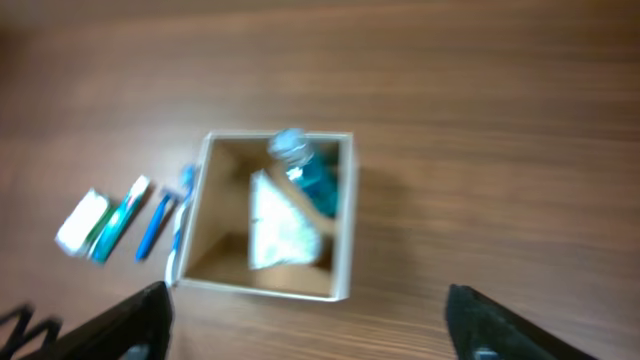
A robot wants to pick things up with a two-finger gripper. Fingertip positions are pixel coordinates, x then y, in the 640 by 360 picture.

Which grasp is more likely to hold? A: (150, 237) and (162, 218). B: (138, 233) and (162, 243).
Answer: B

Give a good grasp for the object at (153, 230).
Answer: [[147, 219], [171, 224]]

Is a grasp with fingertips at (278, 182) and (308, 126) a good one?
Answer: Yes

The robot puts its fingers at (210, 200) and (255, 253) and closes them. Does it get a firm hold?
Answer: No

